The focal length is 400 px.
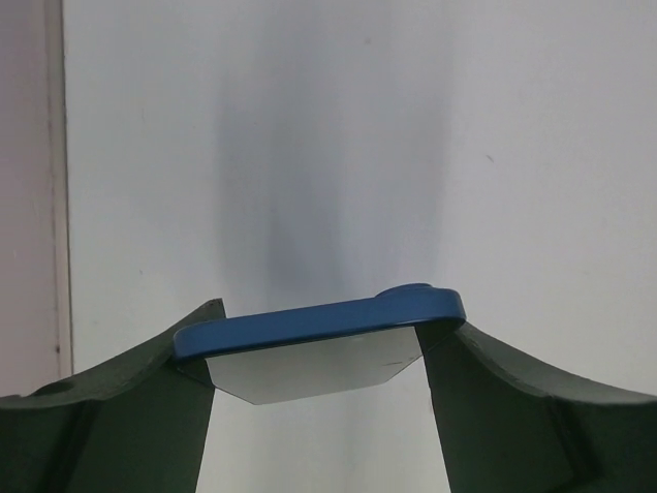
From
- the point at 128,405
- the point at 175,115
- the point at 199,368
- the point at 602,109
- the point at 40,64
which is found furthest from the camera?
the point at 40,64

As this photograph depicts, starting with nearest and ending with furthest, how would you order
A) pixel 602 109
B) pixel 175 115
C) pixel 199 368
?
pixel 199 368
pixel 602 109
pixel 175 115

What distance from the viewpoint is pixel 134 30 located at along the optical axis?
233 millimetres

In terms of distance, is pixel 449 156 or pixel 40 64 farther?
pixel 40 64

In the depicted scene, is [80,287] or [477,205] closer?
[477,205]

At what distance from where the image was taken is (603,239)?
8.71 inches

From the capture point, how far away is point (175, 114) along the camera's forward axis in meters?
0.239

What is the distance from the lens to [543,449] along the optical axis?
0.064 m

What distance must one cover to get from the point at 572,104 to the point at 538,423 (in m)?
0.203

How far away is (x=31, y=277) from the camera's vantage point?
0.921 ft

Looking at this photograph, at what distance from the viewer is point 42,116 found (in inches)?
10.45

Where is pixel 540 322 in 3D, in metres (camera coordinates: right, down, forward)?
(0.125, 0.045, 0.234)

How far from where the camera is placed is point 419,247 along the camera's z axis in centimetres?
23.5

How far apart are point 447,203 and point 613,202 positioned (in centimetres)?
8.9

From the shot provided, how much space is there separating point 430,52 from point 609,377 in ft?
0.704

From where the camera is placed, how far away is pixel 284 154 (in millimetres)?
235

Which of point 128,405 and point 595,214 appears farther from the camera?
point 595,214

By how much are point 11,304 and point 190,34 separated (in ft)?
0.710

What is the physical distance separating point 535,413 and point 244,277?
0.672 feet

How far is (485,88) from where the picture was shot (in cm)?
21.5

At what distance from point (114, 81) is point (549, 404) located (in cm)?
27.0

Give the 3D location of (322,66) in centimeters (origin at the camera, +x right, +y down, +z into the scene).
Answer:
(-0.3, -10.0, 22.3)

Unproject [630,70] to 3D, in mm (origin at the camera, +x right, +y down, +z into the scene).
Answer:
(156, -90, 205)
